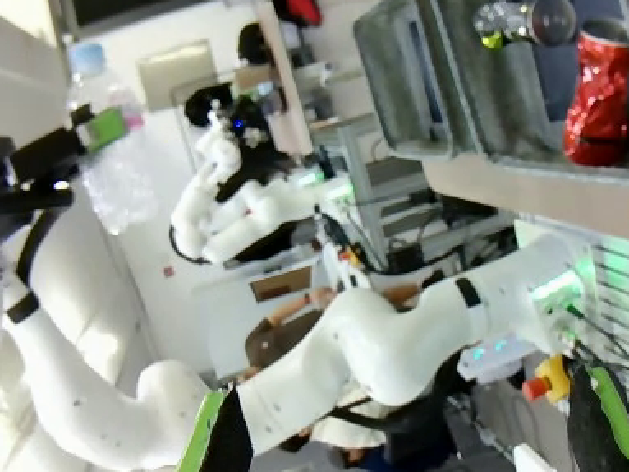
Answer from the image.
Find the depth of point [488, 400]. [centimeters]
429.3 cm
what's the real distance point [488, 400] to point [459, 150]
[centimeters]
401.5 cm
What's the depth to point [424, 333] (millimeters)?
856 mm
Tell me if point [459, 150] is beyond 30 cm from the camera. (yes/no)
Yes
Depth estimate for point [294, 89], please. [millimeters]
2262 mm
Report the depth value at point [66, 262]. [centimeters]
409.7 cm
